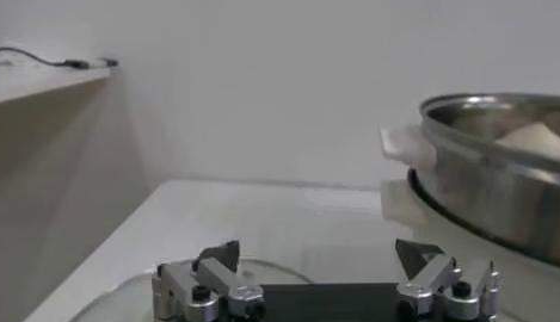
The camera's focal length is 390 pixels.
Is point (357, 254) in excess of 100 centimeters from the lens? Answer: nope
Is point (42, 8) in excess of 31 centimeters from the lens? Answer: yep
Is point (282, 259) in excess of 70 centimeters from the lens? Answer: nope
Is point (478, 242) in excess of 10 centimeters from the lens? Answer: yep
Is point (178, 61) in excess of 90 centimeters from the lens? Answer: nope
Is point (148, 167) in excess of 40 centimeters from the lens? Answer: yep
